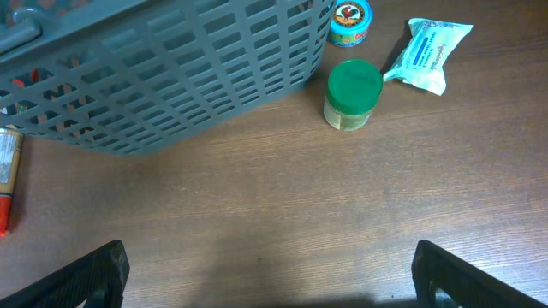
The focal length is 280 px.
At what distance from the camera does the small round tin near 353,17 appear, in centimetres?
Close to 42.6 centimetres.
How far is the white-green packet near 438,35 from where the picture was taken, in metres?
Around 0.400 metres.
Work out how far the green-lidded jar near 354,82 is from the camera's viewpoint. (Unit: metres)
It's about 0.338 metres away.
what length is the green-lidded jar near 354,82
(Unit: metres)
Roughly 0.097 metres.
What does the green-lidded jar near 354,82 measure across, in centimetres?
Approximately 6.2 centimetres.
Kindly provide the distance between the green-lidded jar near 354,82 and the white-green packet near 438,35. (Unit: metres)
Approximately 0.177 metres.
